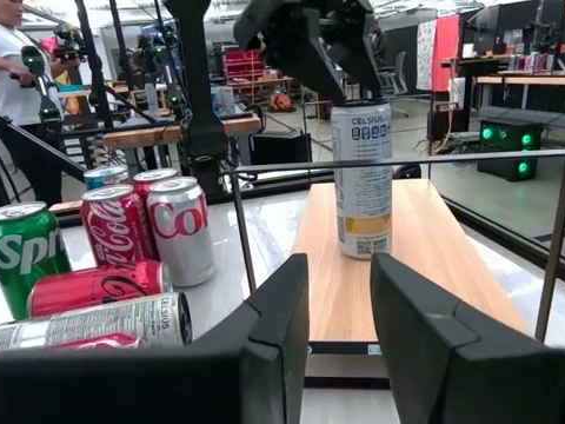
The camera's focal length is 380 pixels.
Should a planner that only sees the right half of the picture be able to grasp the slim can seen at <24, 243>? No.
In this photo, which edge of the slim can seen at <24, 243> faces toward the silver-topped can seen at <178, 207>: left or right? Right.
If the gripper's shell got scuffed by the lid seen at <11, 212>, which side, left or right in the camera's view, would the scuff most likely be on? Left.
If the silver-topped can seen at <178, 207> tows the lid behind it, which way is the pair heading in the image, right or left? Right.
